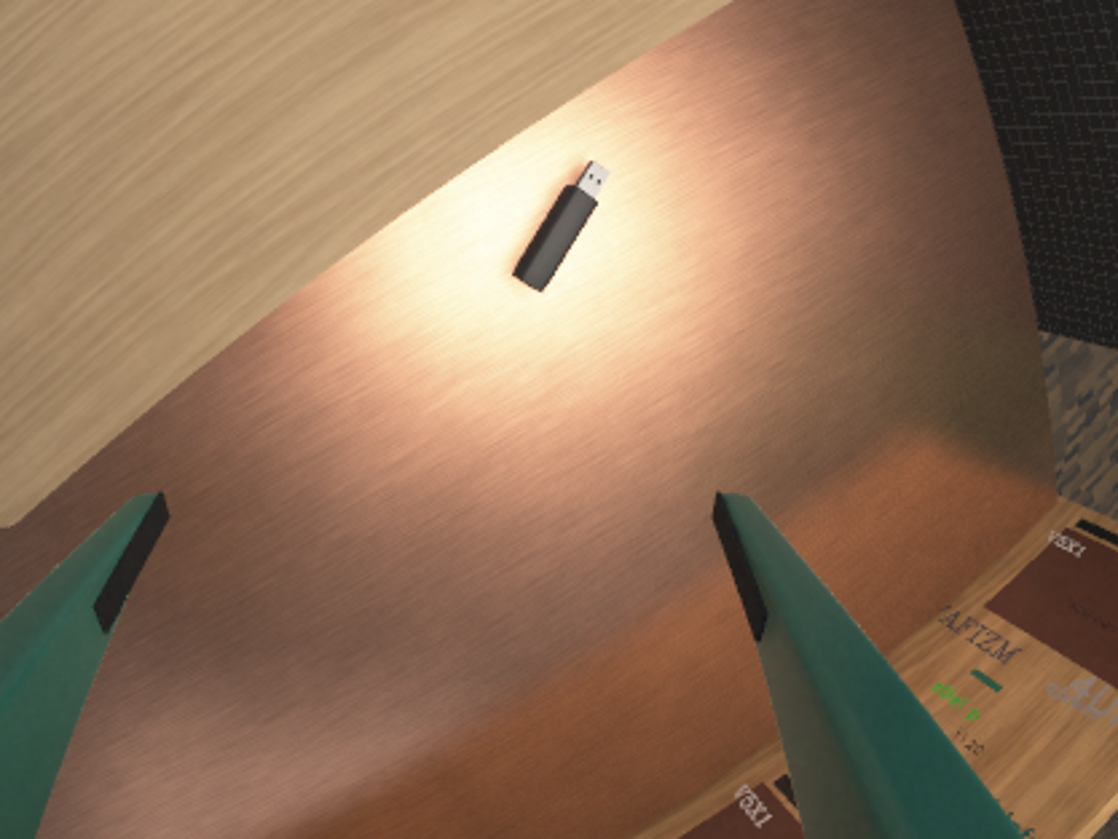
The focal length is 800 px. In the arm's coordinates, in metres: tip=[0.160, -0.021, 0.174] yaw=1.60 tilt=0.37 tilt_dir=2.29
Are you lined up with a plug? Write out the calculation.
Plug: pixel (561, 229)
Where the gripper would land: (329, 324)
Gap right in the picture ≈ 0.082 m
Gap up in the picture ≈ 0.031 m
Picture right, in the arm's axes = (cos(yaw), sin(yaw)) = (cos(1.60), sin(1.60)) = (-0.029, 1.000)
Picture up, in the arm's axes = (-sin(yaw), cos(yaw)) = (-1.000, -0.029)
Move = gap right × picture right + gap up × picture up = 0.082 × (-0.029, 1.000) + 0.031 × (-1.000, -0.029) = (-0.033, 0.081) m
New position = tip + move = (0.160, -0.021) + (-0.033, 0.081) = (0.127, 0.060) m
Distance to move = √((-0.033)² + 0.081²) = 0.087 m
Lined up (within 0.02 m)? 0.087 ≥ 0.02, so no
